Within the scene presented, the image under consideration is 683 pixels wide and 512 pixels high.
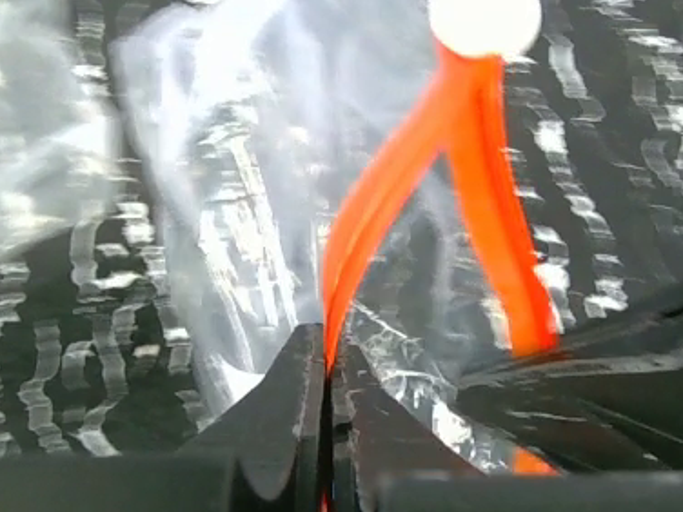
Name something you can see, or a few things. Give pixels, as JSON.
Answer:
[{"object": "white slider", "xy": [484, 6]}, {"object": "zipper", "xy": [384, 191]}]

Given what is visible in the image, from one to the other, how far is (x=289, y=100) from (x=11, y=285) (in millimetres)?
215

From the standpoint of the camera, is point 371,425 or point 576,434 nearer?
point 371,425

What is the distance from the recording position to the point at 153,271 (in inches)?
17.23

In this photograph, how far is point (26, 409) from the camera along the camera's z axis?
1.303 ft

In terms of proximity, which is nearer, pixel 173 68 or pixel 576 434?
pixel 576 434

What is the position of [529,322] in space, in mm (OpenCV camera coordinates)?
(50, 18, 187)

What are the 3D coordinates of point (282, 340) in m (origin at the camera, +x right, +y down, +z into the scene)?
(-0.036, 0.051, 0.432)

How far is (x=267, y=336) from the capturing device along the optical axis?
0.431 metres

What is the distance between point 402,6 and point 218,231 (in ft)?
0.758

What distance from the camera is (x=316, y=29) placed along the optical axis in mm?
516

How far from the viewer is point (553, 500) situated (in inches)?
1.34

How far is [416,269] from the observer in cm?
46.1

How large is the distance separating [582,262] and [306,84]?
8.97 inches

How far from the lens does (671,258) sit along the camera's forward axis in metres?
0.500

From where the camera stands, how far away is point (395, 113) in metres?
0.502

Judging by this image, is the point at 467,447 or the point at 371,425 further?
the point at 467,447

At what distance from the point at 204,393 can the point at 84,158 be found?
0.565ft
